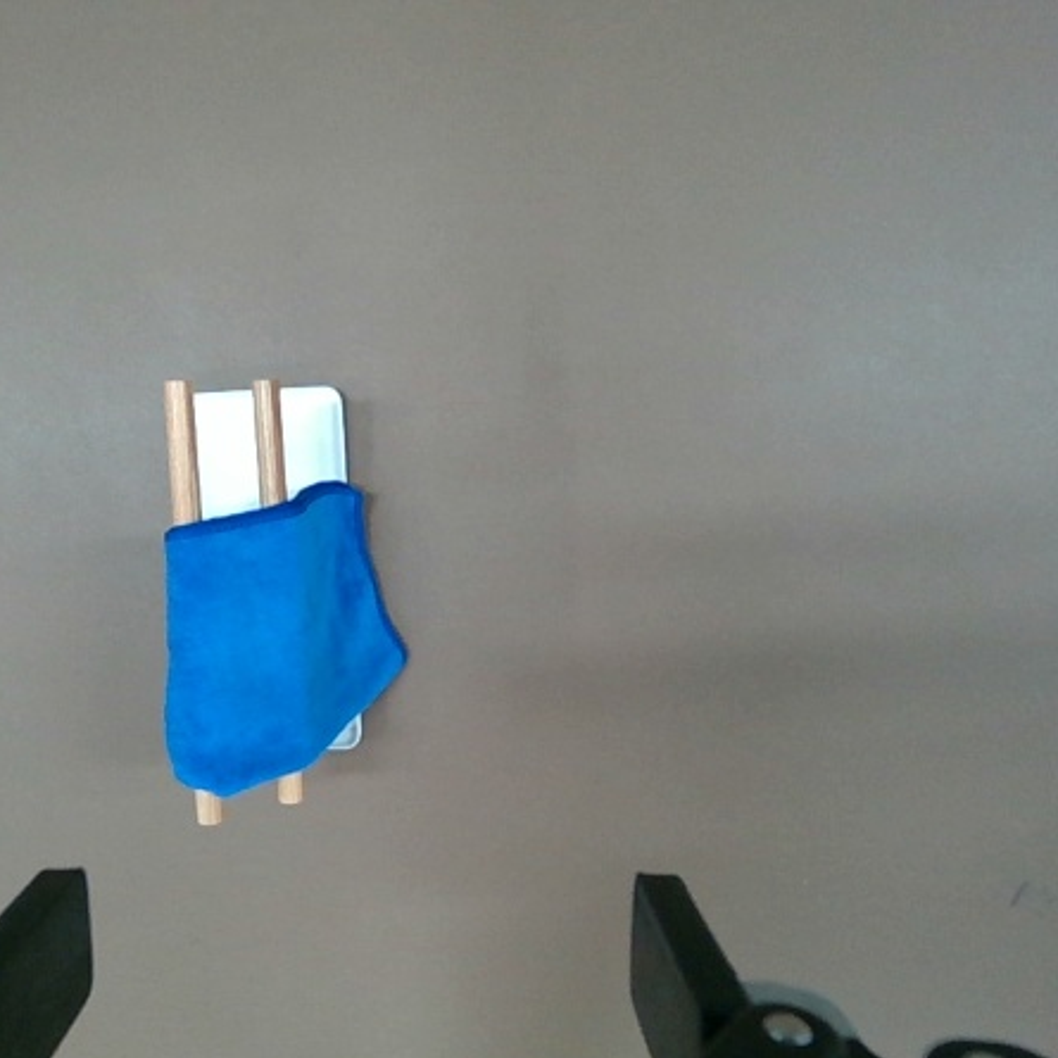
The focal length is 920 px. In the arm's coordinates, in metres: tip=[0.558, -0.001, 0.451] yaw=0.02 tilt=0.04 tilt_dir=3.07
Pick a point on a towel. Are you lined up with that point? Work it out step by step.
Towel: at (269, 666)
Where the gripper would land: (431, 614)
Offset right in the picture ~ -0.087 m
Offset up in the picture ~ -0.014 m
Picture right, in the arm's axes = (cos(yaw), sin(yaw)) = (cos(0.02), sin(0.02)) = (1.000, 0.020)
Picture up, in the arm's axes = (-sin(yaw), cos(yaw)) = (-0.020, 1.000)
Move = offset right * picture right + offset up * picture up = -0.087 * (1.000, 0.020) + (-0.014) * (-0.020, 1.000) = (-0.087, -0.016) m
New position = tip + move = (0.558, -0.001) + (-0.087, -0.016) = (0.471, -0.017) m
Distance to move = sqrt((-0.087)**2 + (-0.016)**2) = 0.088 m
Lined up (within 0.02 m)? 0.088 >= 0.02, so no
